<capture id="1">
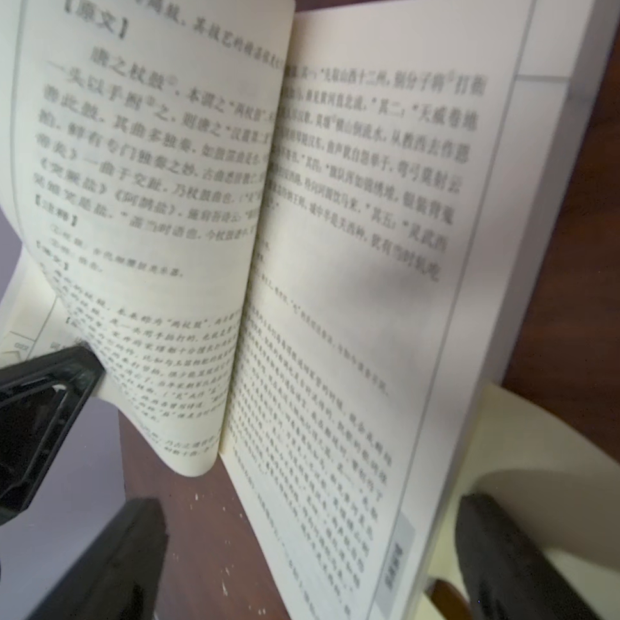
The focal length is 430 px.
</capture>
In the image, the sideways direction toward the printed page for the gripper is right.
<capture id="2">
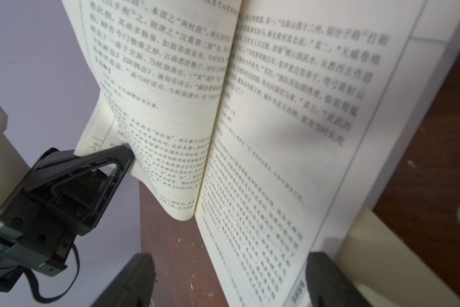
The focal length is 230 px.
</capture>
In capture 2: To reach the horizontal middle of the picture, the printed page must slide right.
